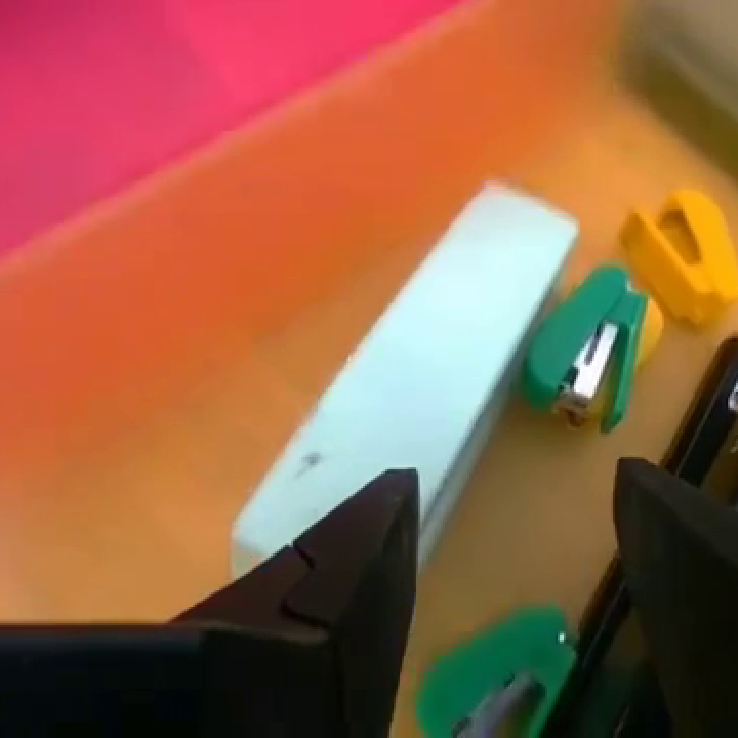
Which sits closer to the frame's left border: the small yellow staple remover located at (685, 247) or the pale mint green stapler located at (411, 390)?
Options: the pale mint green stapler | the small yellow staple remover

the pale mint green stapler

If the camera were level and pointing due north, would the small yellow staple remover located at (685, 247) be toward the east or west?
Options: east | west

east

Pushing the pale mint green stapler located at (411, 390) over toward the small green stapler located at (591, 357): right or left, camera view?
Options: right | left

right

